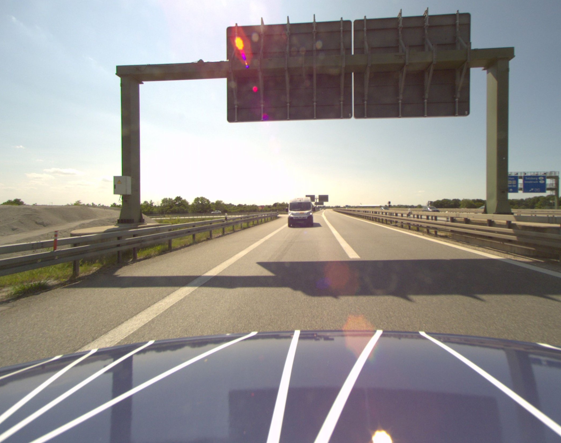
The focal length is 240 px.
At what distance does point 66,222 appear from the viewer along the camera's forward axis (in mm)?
49719

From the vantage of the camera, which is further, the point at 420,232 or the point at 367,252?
the point at 420,232

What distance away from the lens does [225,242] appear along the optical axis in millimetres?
12279

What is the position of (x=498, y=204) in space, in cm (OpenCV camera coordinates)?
(797, -63, 827)

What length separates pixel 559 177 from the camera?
175 feet

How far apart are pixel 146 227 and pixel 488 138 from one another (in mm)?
14428

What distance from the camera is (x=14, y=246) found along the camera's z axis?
33.3 m

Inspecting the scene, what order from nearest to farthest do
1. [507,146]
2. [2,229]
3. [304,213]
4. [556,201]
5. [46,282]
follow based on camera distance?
[46,282] → [507,146] → [304,213] → [2,229] → [556,201]

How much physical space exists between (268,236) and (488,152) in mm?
11015

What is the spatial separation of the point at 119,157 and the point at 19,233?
1823 inches

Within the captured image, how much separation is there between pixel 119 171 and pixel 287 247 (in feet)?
24.5

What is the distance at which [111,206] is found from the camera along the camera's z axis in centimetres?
7006

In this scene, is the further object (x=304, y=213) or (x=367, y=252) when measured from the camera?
(x=304, y=213)

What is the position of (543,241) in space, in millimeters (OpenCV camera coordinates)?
(6544, 509, 5596)

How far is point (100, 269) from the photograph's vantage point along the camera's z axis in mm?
7742

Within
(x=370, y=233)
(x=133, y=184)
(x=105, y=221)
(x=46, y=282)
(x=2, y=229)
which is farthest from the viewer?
(x=105, y=221)

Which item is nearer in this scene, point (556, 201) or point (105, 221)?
point (105, 221)

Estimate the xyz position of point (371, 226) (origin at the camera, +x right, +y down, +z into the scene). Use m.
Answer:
(7.06, 0.37, 18.38)

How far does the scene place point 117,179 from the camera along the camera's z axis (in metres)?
10.0

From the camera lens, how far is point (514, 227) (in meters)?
7.15

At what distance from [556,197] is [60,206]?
112878 millimetres

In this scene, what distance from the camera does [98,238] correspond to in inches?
340

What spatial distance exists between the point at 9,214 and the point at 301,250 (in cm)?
5977
